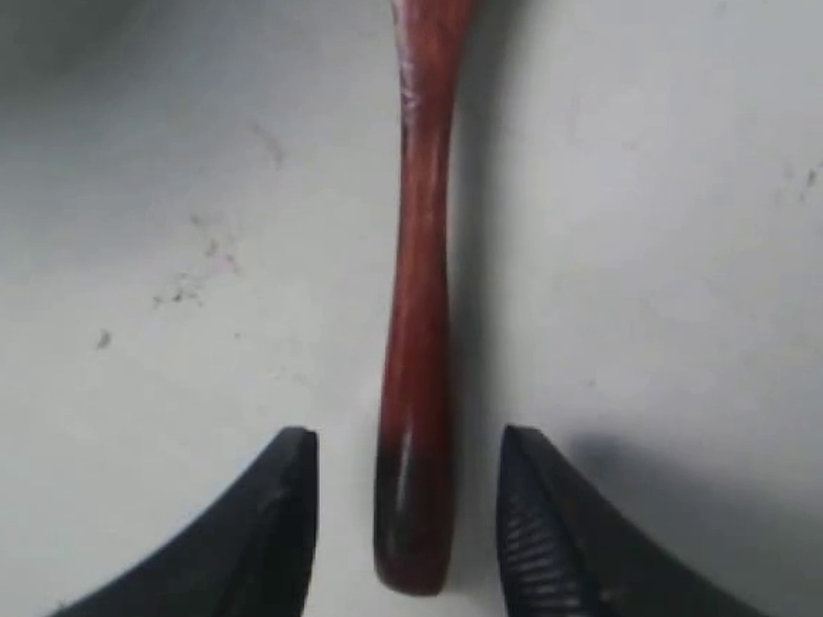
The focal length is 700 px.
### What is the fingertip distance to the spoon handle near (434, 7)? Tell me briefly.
It measures 0.077 m.

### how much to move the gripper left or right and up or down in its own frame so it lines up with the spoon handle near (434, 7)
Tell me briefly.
Move 0.004 m to the right and 0.075 m up.

